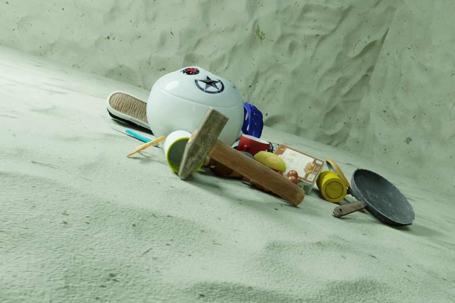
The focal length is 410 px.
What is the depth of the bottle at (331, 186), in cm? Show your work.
Edges: (322, 171), (340, 201)
Physical size ~ 10.3 cm
Size in pixels = sqrt((340 - 322)**2 + (201 - 171)**2) = 35 px
Depth = focal length * physical size / size in pixels = 410 * 10.3 / 35 = 120.7 cm
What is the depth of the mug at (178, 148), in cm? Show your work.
Edges: (173, 131), (192, 173)
Physical size ~ 10.2 cm
Size in pixels = sqrt((192 - 173)**2 + (173 - 131)**2) = 46 px
Depth = focal length * physical size / size in pixels = 410 * 10.2 / 46 = 90.9 cm
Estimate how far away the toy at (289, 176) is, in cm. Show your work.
Edges: (244, 182), (298, 175)
Physical size ~ 13.2 cm
Size in pixels = sqrt((298 - 244)**2 + (182 - 175)**2) = 54 px
Depth = focal length * physical size / size in pixels = 410 * 13.2 / 54 = 100.2 cm
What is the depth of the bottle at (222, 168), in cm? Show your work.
Edges: (203, 166), (253, 157)
Physical size ~ 12.3 cm
Size in pixels = sqrt((253 - 203)**2 + (166 - 157)**2) = 51 px
Depth = focal length * physical size / size in pixels = 410 * 12.3 / 51 = 98.9 cm
